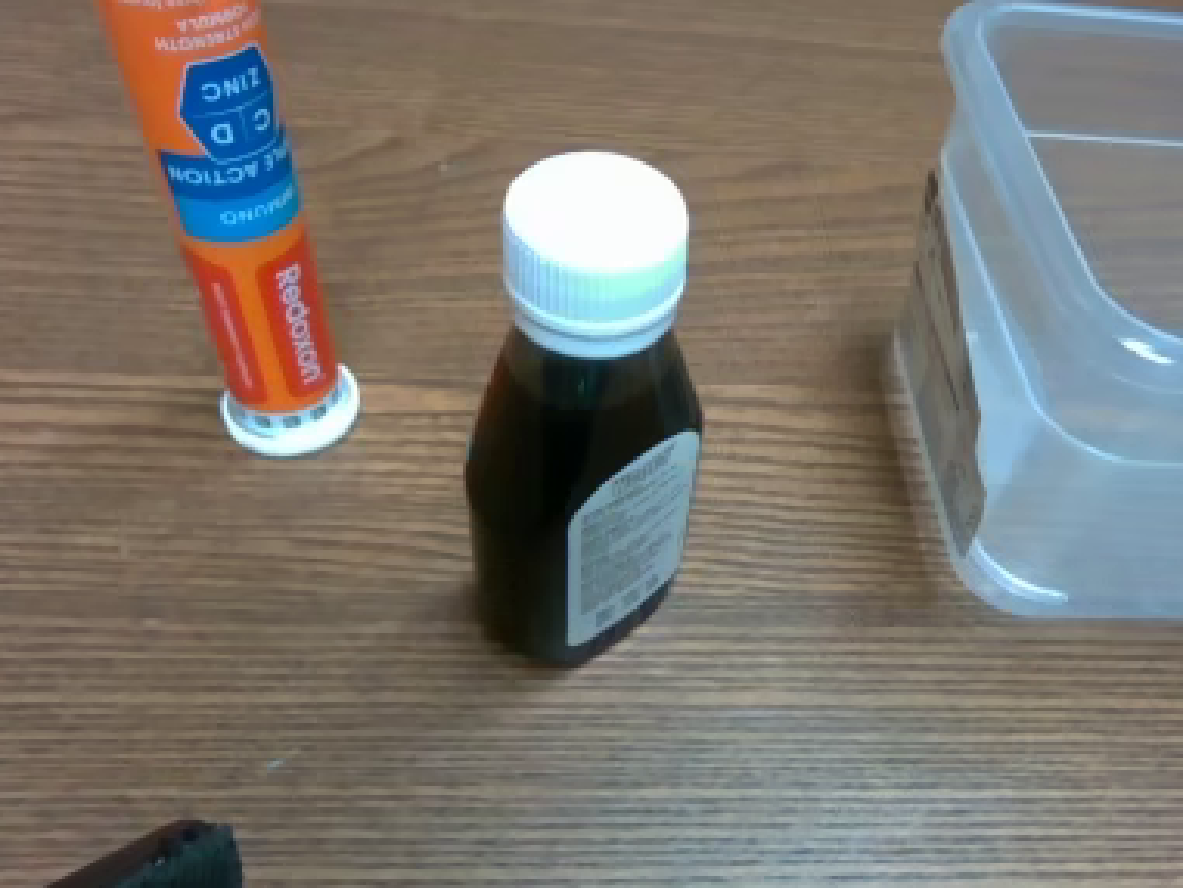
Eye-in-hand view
Which horizontal direction in the frame leads the white cap seen at 594,215 to the orange tube?
Answer:
left
Is the white cap seen at 594,215 under 5 centimetres across? True or false?
Answer:
true
